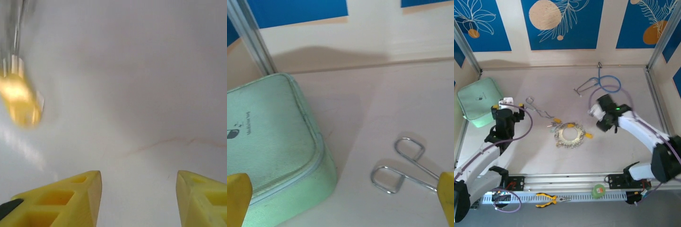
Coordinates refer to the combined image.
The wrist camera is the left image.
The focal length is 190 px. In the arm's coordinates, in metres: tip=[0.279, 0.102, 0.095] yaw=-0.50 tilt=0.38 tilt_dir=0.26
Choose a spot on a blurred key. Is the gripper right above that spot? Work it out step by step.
Blurred key: pixel (17, 99)
Spot straight below the gripper: (113, 131)
Error right in the image ≈ -0.076 m
Error up in the image ≈ 0.033 m
Image right, in the arm's axes = (cos(yaw), sin(yaw)) = (cos(-0.50), sin(-0.50)) = (0.878, -0.479)
Image up, in the arm's axes = (-sin(yaw), cos(yaw)) = (0.479, 0.878)
Move = error right · image right + error up · image up = -0.076 · (0.878, -0.479) + 0.033 · (0.479, 0.878) = (-0.051, 0.065) m
New position = tip + move = (0.279, 0.102) + (-0.051, 0.065) = (0.228, 0.167) m
Distance to move = √((-0.051)² + 0.065²) = 0.083 m
Lined up (within 0.02 m)? 0.083 ≥ 0.02, so no
